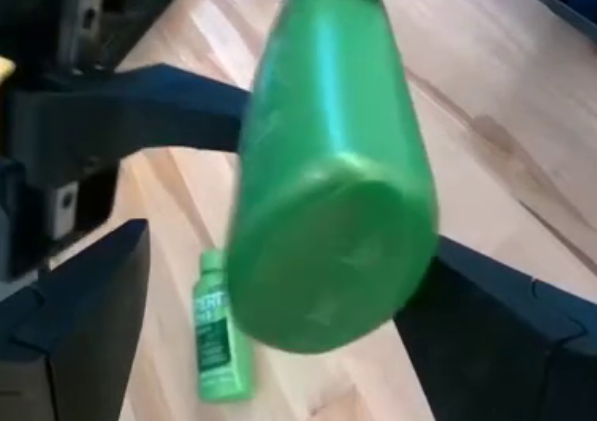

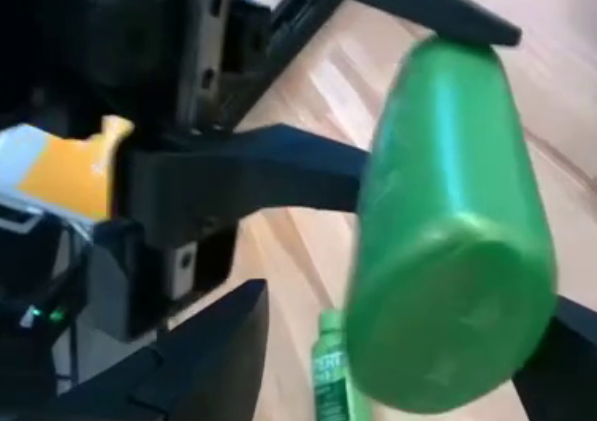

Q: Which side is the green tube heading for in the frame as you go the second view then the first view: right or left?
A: left
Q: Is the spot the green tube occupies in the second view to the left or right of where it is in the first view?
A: right
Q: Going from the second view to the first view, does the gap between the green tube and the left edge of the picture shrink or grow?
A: shrink
